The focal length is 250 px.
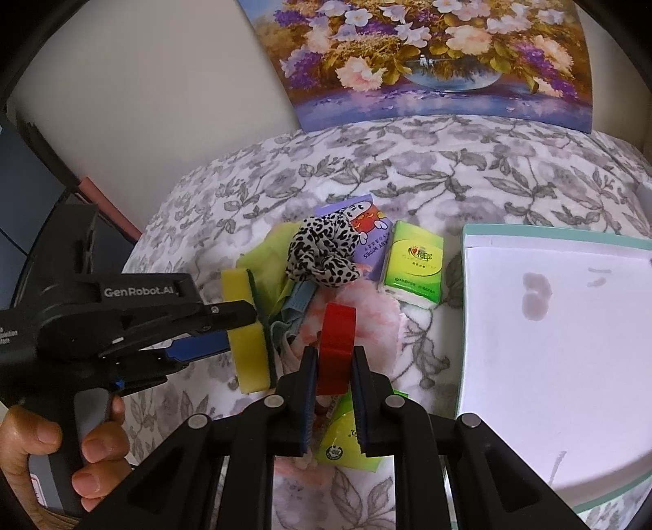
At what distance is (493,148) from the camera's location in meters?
0.25

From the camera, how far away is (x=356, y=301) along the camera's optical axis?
0.19 m

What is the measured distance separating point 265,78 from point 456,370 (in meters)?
0.62

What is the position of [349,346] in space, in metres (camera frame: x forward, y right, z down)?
(0.114, 0.009, 0.028)

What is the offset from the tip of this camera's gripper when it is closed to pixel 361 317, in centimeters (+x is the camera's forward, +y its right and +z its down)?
(4.9, 2.1, -1.5)

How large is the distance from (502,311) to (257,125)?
626 millimetres

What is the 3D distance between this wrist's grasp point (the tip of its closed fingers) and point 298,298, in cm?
8.4

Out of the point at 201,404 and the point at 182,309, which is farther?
the point at 201,404

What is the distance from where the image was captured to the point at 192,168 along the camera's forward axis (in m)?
0.67

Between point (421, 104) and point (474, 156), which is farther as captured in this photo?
point (421, 104)

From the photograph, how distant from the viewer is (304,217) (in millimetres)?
310

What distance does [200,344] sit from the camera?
0.17 m

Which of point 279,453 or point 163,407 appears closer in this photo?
point 279,453

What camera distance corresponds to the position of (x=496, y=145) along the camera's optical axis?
0.825ft

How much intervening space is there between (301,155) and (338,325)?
1.254 feet

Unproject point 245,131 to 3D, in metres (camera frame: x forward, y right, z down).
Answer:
(0.527, -0.218, -0.399)

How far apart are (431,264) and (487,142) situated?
0.804ft

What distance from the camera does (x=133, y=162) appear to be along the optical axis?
0.69m

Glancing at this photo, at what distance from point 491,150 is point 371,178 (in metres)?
0.18

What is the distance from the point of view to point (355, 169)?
0.982 ft

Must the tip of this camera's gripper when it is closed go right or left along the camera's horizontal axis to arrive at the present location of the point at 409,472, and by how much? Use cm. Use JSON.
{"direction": "right", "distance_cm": 1.8}

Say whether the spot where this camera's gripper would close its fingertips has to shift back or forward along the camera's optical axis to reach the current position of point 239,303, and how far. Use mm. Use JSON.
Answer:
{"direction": "forward", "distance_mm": 27}

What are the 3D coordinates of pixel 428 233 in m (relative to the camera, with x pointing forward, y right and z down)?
(0.203, 0.085, -0.046)

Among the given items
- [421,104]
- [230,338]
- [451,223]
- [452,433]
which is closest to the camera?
[452,433]

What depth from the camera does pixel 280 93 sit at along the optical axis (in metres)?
0.42

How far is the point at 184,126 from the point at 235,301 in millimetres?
713

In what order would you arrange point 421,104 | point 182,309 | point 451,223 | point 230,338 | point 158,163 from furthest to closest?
1. point 158,163
2. point 421,104
3. point 451,223
4. point 230,338
5. point 182,309
